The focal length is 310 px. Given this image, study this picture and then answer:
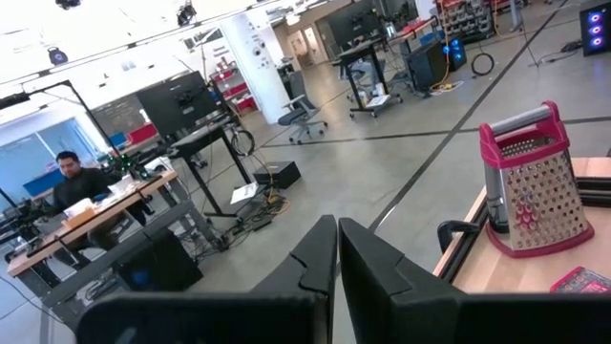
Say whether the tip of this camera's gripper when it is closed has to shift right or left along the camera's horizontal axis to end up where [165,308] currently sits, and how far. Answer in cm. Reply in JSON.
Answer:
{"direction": "left", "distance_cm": 2.7}

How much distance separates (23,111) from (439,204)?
5207 mm

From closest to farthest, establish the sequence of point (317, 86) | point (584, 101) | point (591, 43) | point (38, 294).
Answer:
point (38, 294) → point (584, 101) → point (591, 43) → point (317, 86)

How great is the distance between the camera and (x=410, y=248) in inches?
74.69

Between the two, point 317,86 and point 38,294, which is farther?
point 317,86

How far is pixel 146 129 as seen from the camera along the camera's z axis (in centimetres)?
479.2

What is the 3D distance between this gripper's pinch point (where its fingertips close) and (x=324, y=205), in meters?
2.72

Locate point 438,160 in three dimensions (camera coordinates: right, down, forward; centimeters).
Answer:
(112.8, -12.9, 266.8)

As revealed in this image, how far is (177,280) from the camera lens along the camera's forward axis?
8.288 feet

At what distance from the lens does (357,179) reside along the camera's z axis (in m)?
2.99

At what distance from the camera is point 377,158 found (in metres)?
3.21

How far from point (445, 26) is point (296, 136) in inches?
107.36

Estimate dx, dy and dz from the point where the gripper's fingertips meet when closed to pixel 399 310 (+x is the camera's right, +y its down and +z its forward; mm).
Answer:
(6, 5, -55)

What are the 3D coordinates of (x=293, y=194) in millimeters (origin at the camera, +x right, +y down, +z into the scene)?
(-157, 207, 3302)

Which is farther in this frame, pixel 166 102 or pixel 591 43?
pixel 591 43

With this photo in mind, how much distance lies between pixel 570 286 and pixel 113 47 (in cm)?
558.6

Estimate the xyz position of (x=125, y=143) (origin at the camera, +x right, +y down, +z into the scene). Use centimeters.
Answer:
(-277.0, -47.2, 465.1)

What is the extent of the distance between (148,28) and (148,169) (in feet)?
9.72

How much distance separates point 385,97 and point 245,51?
8.145 ft

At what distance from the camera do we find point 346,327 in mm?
1584

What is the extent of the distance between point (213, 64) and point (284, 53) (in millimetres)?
1295

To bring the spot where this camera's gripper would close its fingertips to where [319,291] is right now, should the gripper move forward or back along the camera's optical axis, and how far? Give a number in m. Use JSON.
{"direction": "back", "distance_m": 0.051}

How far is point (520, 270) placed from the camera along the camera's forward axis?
0.52 meters

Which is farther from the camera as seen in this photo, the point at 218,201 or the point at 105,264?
the point at 218,201

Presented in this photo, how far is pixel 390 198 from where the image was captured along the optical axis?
2474mm

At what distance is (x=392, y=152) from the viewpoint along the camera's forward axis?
10.389 feet

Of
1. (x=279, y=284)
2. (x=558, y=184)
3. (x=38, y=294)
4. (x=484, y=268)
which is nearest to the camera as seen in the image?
(x=279, y=284)
